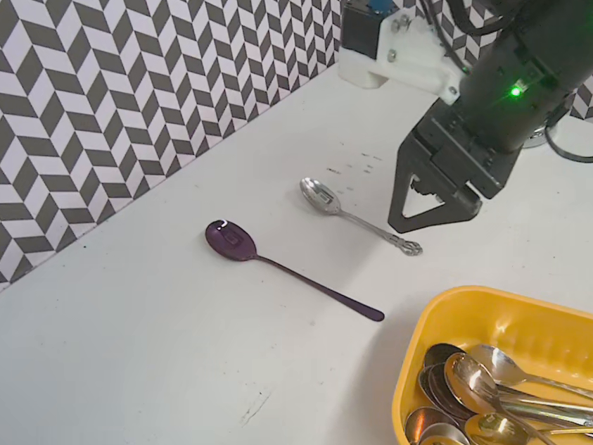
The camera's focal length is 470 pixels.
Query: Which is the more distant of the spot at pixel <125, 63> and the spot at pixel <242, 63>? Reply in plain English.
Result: It's the spot at pixel <242, 63>.
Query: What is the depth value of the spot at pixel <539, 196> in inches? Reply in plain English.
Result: 21.3 inches from the camera.
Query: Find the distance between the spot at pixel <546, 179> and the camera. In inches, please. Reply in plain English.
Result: That's 22.1 inches.
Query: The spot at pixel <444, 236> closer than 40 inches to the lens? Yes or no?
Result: yes
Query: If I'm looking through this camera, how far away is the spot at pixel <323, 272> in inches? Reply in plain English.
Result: Close to 19.4 inches.
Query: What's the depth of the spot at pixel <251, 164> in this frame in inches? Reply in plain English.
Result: I'd estimate 25.6 inches.
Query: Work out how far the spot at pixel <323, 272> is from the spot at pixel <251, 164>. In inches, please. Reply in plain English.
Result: Around 8.4 inches, point to point.
